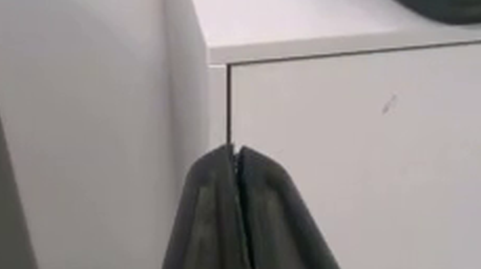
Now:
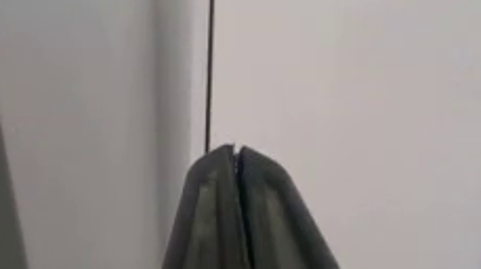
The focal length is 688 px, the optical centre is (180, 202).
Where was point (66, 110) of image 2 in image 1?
[86, 199]
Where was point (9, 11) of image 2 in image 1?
[28, 114]
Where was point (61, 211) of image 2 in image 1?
out of view
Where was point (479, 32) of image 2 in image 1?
out of view
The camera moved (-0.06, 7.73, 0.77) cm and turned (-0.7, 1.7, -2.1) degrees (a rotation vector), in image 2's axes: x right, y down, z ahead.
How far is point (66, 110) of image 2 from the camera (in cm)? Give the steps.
Same point in image 1: (86, 199)
Lens distortion: small
With the camera's turn undone = (86, 199) rotated by (0.7, -1.7, 2.1) degrees = (65, 187)
Parallax in y = 187 - 110 = 77 px
Pixels from centre = 187 - 202 = -15 px
Depth = (focal length × move down - pixels from centre × move ahead) / parallax = (688 × 7.73 - (-15) × 0.77) / 77 = (5318.24 - (-11.55)) / 77 = 5329.79 / 77 = 69.2 cm
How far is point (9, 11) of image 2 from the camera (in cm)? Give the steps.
Same point in image 1: (28, 114)
Lens distortion: small
With the camera's turn undone = (28, 114) rotated by (0.7, -1.7, 2.1) degrees = (10, 99)
Parallax in y = 99 - 11 = 88 px
Pixels from centre = 99 - 202 = -103 px
Depth = (focal length × move down - pixels from centre × move ahead) / parallax = (688 × 7.73 - (-103) × 0.77) / 88 = (5318.24 - (-79.31)) / 88 = 5397.55 / 88 = 61.3 cm
